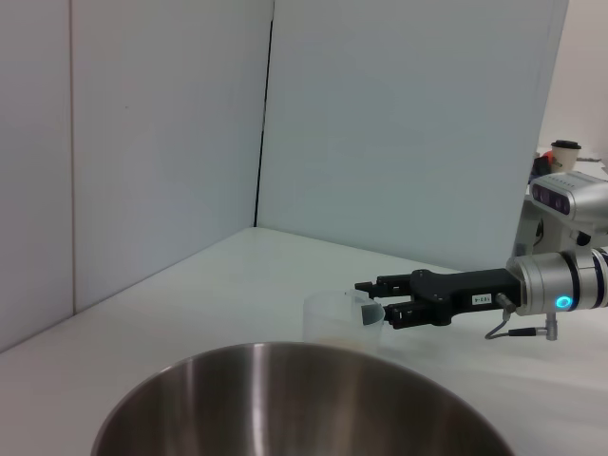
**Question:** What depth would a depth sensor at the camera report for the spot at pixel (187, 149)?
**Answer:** approximately 0.721 m

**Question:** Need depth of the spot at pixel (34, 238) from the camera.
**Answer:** approximately 0.525 m

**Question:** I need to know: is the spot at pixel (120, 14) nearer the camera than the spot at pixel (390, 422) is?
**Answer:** no

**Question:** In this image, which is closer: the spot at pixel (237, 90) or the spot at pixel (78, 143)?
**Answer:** the spot at pixel (78, 143)

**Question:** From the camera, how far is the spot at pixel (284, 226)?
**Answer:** approximately 0.931 m

